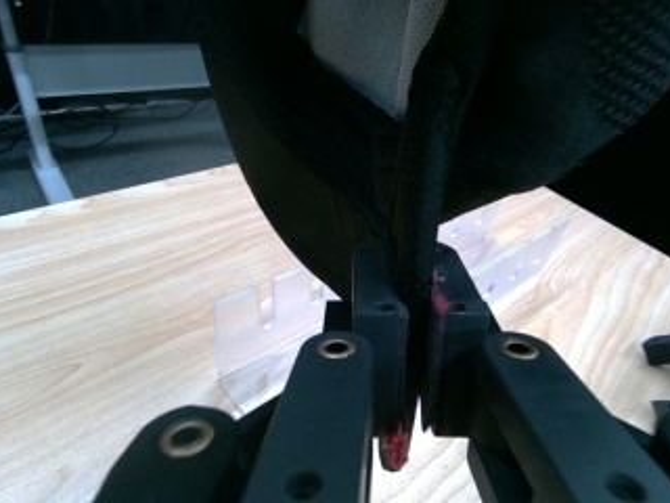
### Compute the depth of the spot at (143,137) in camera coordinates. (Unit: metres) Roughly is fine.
The spot at (143,137) sits about 1.81 metres away.

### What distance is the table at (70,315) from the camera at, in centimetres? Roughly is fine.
Looks like 31 centimetres.

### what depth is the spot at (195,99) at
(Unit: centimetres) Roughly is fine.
Estimated at 213 centimetres.

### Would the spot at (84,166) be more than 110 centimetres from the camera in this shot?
Yes

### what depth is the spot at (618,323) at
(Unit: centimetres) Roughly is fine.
The camera is 38 centimetres from the spot at (618,323).

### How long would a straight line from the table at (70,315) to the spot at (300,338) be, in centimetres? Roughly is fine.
Somewhere around 15 centimetres.

